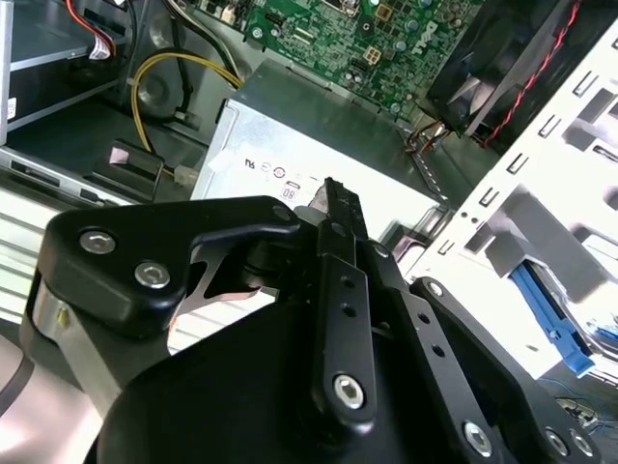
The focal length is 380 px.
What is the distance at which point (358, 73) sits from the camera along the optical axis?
1.045 ft

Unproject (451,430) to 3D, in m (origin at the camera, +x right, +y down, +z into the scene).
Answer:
(0.023, 0.033, 0.062)

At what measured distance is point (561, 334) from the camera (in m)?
0.309

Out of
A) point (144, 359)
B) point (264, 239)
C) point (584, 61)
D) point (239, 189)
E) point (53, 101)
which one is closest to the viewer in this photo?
point (144, 359)

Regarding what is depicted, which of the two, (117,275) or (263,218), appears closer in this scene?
(117,275)

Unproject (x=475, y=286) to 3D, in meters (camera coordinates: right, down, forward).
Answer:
(0.201, 0.068, 0.455)

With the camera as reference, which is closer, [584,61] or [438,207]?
[584,61]

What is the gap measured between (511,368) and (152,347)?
3.21 inches

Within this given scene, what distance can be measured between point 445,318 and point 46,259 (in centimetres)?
9.6

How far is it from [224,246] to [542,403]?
8.1 centimetres

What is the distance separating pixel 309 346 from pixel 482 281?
1.419 feet

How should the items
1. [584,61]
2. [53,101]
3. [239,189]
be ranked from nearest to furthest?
1. [584,61]
2. [239,189]
3. [53,101]

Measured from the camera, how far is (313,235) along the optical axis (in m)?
0.116

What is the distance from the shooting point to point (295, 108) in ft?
0.787

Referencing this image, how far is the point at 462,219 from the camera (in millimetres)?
214

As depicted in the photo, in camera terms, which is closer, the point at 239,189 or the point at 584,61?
the point at 584,61

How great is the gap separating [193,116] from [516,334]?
47.0 centimetres

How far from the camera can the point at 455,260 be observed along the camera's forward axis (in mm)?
436

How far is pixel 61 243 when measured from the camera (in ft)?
0.232

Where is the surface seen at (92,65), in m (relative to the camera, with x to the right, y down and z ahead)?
(-0.156, -0.119, 0.274)

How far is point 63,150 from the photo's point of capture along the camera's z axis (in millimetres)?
246

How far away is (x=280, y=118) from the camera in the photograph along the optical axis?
0.209m

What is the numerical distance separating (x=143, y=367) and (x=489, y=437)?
6.0 cm
